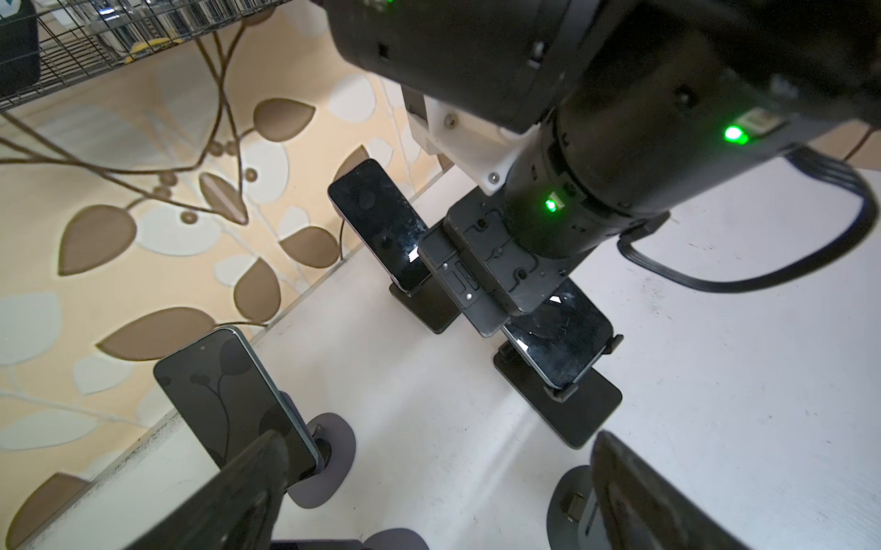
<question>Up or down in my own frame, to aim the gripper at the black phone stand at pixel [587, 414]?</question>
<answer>Down</answer>
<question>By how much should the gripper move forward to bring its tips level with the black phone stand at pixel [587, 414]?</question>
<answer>Approx. 14.3 cm</answer>
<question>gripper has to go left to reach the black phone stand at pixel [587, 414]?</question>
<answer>No</answer>
